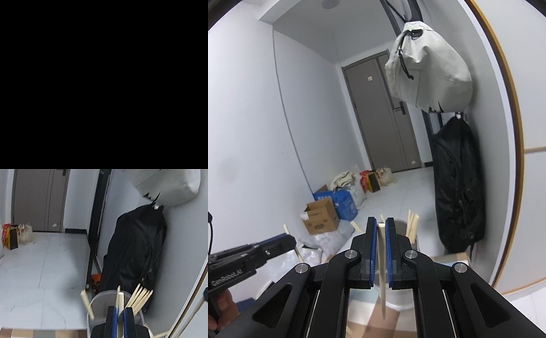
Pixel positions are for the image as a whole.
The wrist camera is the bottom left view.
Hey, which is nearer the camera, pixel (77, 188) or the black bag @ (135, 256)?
Going with the black bag @ (135, 256).
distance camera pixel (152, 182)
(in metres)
0.407 m.
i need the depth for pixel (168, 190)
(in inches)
Around 16.1 in.
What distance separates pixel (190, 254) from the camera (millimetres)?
That's 430 mm.
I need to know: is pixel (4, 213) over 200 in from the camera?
No
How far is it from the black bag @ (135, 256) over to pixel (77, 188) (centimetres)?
Best guess: 209.1 cm.
